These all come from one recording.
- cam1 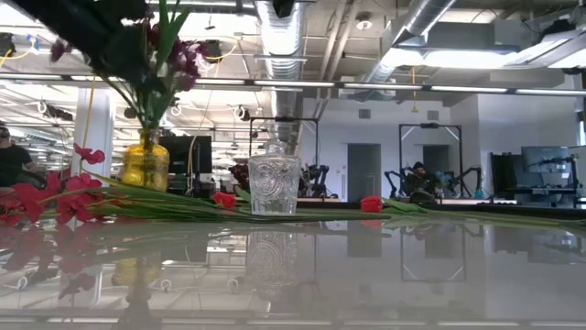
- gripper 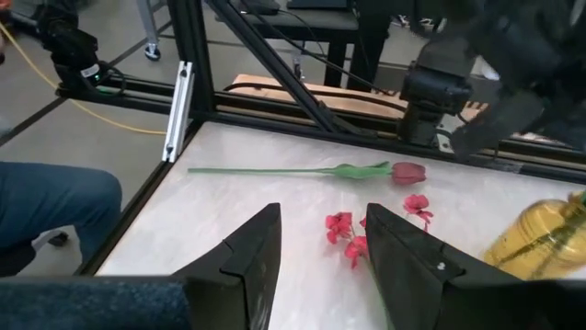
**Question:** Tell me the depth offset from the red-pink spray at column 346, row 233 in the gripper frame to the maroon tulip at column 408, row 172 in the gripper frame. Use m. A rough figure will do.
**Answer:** about 0.07 meters

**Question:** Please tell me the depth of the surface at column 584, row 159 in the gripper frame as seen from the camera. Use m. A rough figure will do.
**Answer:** about 0.46 meters

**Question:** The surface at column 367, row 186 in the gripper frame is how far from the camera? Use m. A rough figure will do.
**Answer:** about 0.42 meters

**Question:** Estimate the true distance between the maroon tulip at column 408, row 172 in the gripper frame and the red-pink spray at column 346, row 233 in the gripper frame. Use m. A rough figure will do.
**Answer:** about 0.14 meters

